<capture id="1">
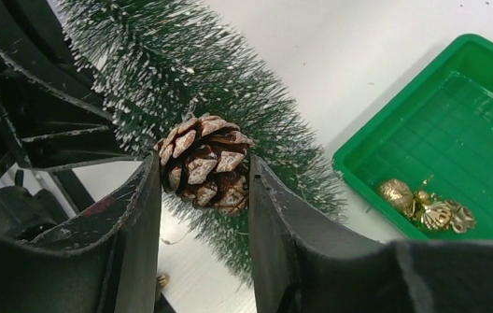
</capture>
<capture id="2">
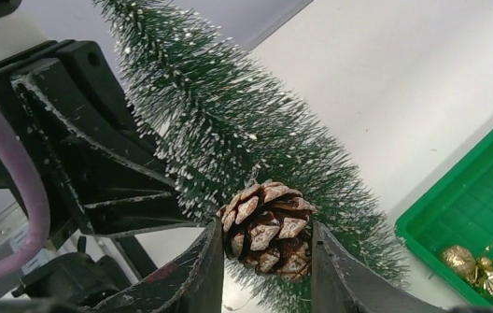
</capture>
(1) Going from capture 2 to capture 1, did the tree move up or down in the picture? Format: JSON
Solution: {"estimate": "up"}
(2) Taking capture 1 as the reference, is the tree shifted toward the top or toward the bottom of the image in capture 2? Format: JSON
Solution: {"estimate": "toward the bottom"}
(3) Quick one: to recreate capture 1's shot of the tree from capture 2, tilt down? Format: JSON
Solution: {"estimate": "yes"}
